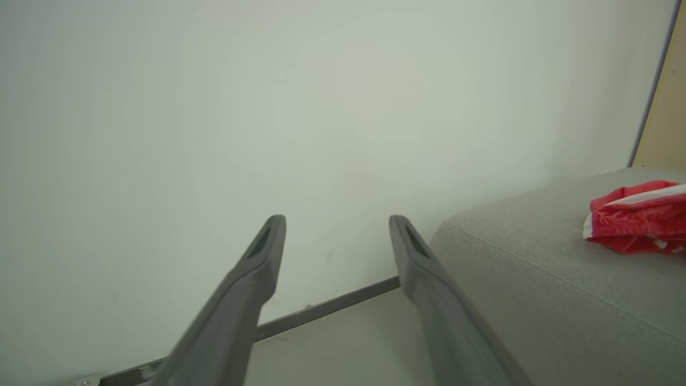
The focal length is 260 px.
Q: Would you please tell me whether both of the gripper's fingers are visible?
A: Yes, both are visible.
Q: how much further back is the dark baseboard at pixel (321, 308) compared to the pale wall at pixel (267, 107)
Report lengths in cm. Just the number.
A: 22.4
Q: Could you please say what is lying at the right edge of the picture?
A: It looks like a crumpled piece of red fabric with white trim.
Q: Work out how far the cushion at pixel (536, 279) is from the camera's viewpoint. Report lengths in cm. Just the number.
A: 39.1
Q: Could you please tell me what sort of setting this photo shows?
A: Indoors, beside a pale wall
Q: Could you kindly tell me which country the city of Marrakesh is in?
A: Marrakesh is in Morocco.
